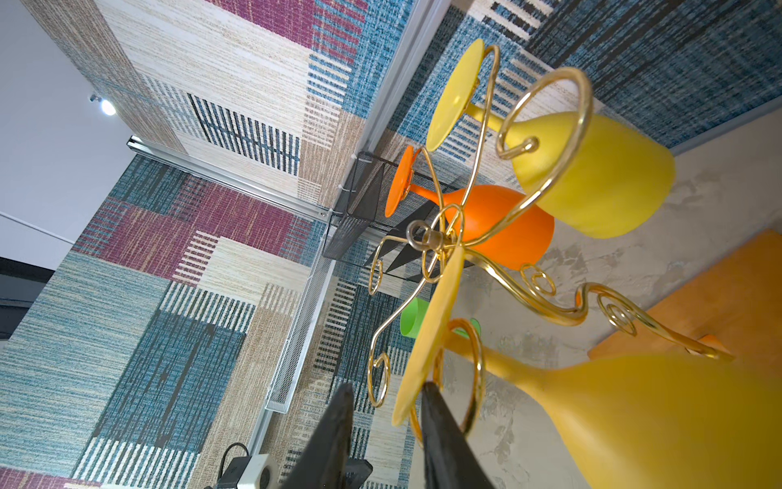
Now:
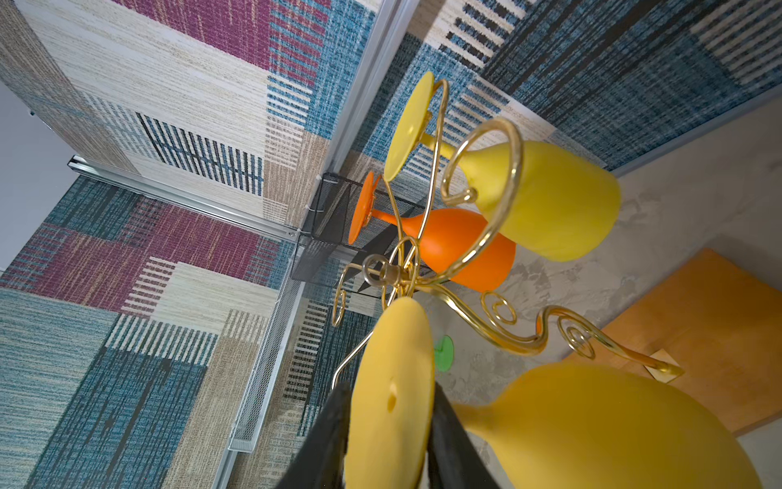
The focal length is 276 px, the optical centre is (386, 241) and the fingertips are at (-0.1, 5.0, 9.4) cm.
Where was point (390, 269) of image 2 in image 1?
[433, 235]
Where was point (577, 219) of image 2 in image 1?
[625, 193]
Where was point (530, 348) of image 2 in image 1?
[570, 318]
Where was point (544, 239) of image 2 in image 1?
[588, 213]
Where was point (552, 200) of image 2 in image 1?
[599, 172]
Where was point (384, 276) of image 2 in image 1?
[427, 241]
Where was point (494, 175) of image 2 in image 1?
[545, 141]
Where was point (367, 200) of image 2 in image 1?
[406, 174]
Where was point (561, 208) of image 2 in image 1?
[609, 181]
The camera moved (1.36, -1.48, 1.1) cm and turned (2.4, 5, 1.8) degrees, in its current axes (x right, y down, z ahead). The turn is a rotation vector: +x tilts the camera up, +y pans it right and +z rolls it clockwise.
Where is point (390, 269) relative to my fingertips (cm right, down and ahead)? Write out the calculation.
In image 1: (433, 235)
Lens distortion: small, but non-square pixels can throw off triangulation
Depth by eye ≈ 19.2 cm
Right of the camera = (x - centre x) · depth / focal length = (390 - 386) · 19.2 / 276 = 0.3 cm
Down from the camera = (y - centre y) · depth / focal length = (269 - 241) · 19.2 / 276 = 1.9 cm
Offset = (right, down, depth) - fingertips = (0.3, 1.9, 19.2) - (-0.1, 5.0, 9.4) = (0.4, -3.1, 9.8) cm
Is that point where the fingertips would close? no
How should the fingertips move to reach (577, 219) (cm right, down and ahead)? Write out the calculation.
In image 1: (625, 193)
Lens distortion: small
Corrected for the turn = (625, 193) rotated by (-2.4, -5, -1.8) degrees = (583, 201)
Disparity in y = 201 - 219 = -18 px
Pixels from centre = 201 - 241 = -40 px
Depth = (focal length · move down - pixels from centre · move ahead) / disparity = (276 · (-1.48) - (-40) · 1.1) / (-18) = (-408.48 - (-44)) / (-18) = -364.48 / (-18) = 20.2 cm
Right of the camera = (x - centre x) · depth / focal length = (577 - 386) · 20.2 / 276 = 14.0 cm
Down from the camera = (y - centre y) · depth / focal length = (219 - 241) · 20.2 / 276 = -1.6 cm
Offset = (right, down, depth) - fingertips = (14.0, -1.6, 20.2) - (-0.1, 5.0, 9.4) = (14.1, -6.6, 10.8) cm
Is that point where the fingertips would close? no
